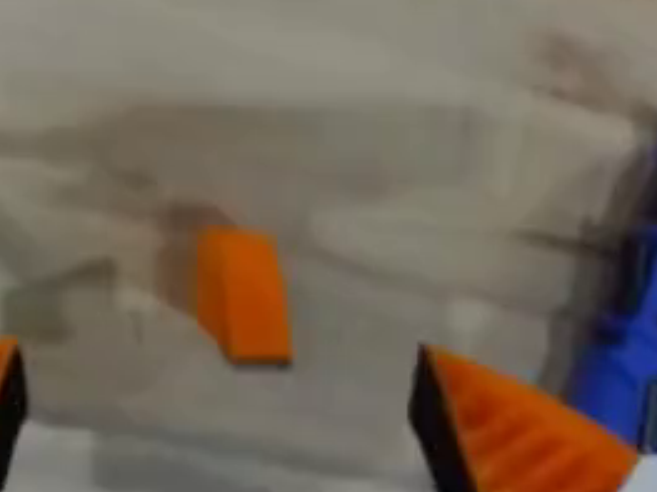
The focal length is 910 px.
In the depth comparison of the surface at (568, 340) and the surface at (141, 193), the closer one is the surface at (141, 193).
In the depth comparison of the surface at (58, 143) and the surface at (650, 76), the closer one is the surface at (58, 143).
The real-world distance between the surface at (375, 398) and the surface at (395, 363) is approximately 18 mm.
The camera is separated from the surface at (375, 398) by 409 mm.
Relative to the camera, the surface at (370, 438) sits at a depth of 410 mm.
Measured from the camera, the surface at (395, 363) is 410 mm away.
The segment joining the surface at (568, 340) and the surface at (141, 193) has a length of 207 mm.
